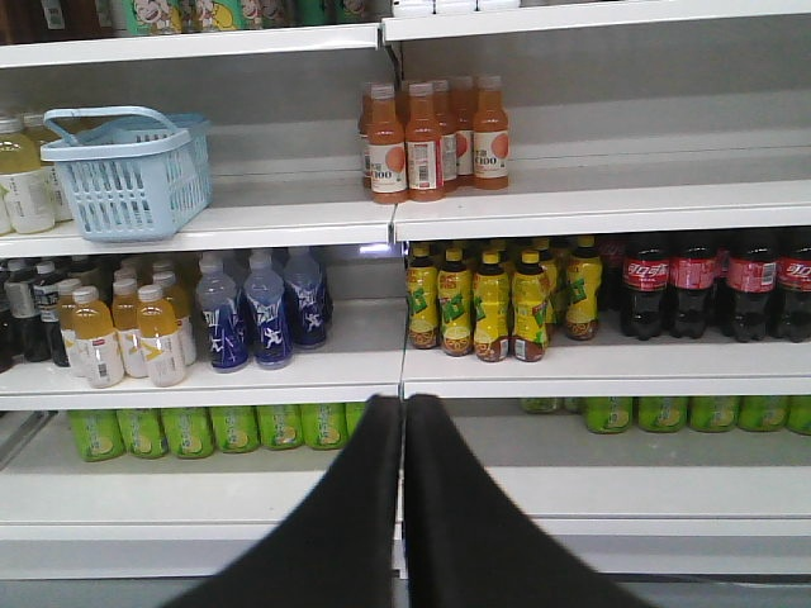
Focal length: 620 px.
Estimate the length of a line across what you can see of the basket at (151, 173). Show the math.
Actual size ≈ 25.0 cm
Edge pixels: (58, 175), (208, 172)
Size in the image = sqrt((208 - 58)^2 + (175 - 172)^2) = 150 px
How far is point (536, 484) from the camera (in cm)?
119.8
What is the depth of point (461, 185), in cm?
118.4
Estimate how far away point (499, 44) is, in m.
1.22
